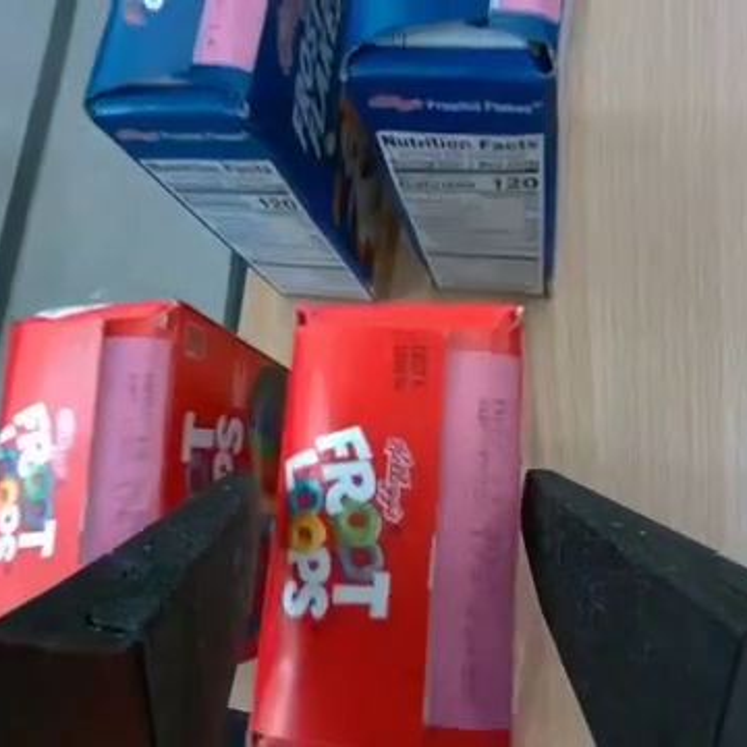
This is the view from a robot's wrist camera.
<question>Based on the wrist camera, what up or down move of the end effector aligns it with the blue cereal box seen at (453, 59)?
[A] 6.9 cm up
[B] 6.9 cm down</question>
<answer>A</answer>
<question>Based on the wrist camera, what up or down move of the end effector aligns it with the red cereal box seen at (389, 621)?
[A] 2.1 cm up
[B] 2.1 cm down</question>
<answer>B</answer>
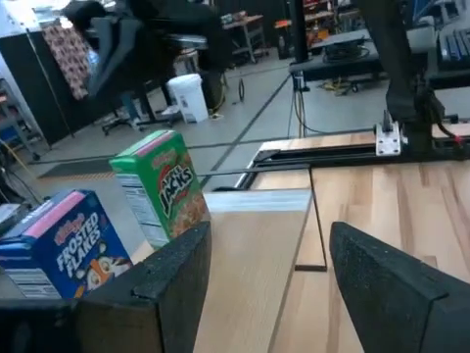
<question>Based on the wrist camera, what up or down move of the end effector aligns it with the blue cereal box seen at (60, 254)?
[A] 7.6 cm down
[B] 7.6 cm up</question>
<answer>A</answer>
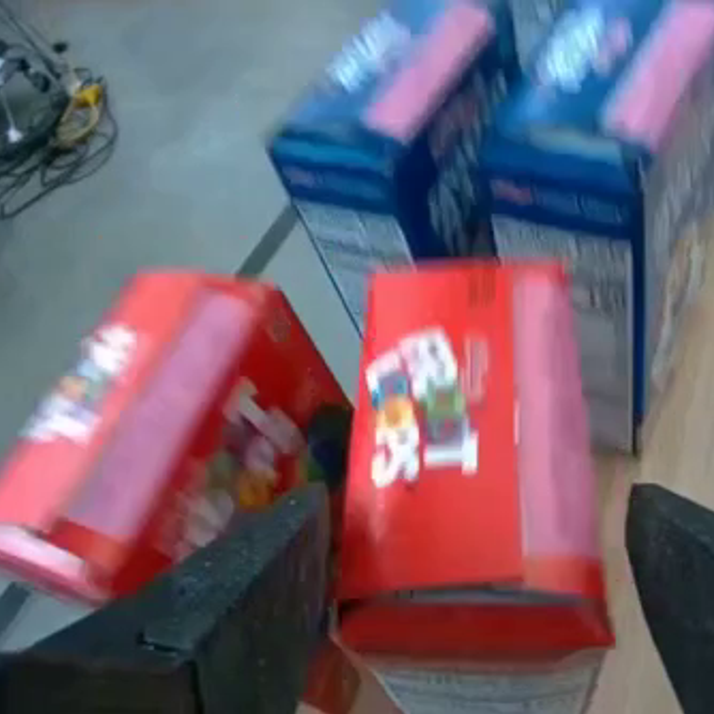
<question>Based on the wrist camera, what up or down move of the end effector aligns it with the blue cereal box seen at (375, 146)?
[A] 5.4 cm up
[B] 5.4 cm down</question>
<answer>A</answer>
